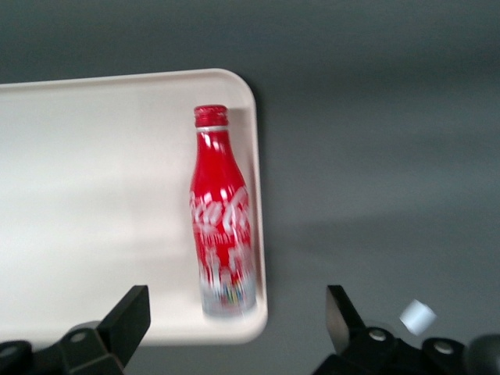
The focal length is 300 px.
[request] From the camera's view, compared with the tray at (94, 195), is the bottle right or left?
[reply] right
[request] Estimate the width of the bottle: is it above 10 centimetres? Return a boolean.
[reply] false
